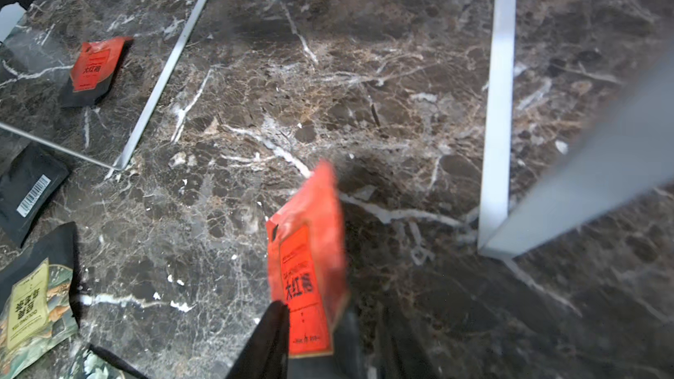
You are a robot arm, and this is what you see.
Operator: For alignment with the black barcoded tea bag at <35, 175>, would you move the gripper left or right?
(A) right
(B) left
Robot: B
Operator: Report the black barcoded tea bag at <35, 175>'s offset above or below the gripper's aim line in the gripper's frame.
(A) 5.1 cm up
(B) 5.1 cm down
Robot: B
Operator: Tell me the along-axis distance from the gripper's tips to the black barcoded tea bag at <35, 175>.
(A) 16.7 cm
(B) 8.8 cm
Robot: A
